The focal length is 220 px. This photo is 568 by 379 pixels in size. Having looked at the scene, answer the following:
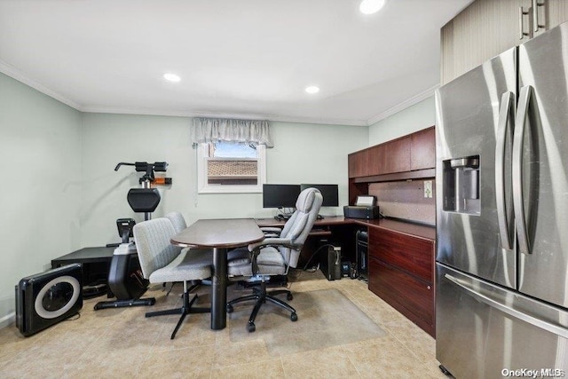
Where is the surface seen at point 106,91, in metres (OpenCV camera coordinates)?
(-2.10, -1.15, 2.62)

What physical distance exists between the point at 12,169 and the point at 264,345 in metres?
2.82

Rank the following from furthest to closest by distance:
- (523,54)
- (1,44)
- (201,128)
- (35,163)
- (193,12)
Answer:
1. (201,128)
2. (35,163)
3. (1,44)
4. (193,12)
5. (523,54)

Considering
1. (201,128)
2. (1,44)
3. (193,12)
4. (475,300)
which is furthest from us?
(201,128)

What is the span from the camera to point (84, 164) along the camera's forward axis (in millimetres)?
3053

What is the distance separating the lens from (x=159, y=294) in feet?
8.62

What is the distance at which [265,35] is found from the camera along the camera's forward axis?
1686mm

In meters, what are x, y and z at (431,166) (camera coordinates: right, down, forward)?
(1.41, -0.22, 2.12)

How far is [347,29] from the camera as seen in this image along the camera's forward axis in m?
1.62

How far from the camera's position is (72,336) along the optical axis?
6.10ft

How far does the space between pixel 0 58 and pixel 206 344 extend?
3.01m

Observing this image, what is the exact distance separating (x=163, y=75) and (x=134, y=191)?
141 centimetres

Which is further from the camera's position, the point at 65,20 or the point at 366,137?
the point at 366,137

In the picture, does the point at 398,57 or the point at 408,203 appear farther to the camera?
the point at 408,203

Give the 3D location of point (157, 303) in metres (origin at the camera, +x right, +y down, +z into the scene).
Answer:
(-1.37, 1.23, 2.41)

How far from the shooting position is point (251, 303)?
2348mm

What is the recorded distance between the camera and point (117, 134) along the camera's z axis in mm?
3131

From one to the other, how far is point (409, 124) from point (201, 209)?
3173 millimetres

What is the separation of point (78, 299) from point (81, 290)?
0.08 meters

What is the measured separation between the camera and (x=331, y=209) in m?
3.76

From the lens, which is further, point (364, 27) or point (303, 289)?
point (303, 289)

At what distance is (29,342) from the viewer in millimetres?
1800

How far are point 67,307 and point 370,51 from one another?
11.8 ft
